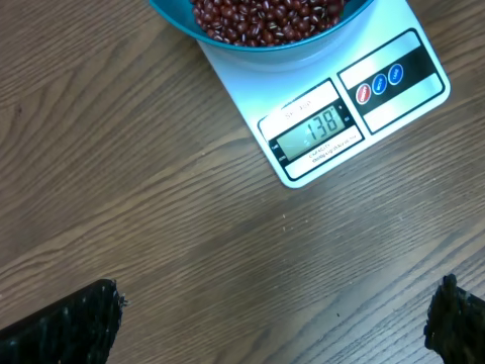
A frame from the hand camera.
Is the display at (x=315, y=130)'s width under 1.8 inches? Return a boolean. True
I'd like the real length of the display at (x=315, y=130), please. Lengthwise, the display at (x=315, y=130) comes in at around 2.0 inches.
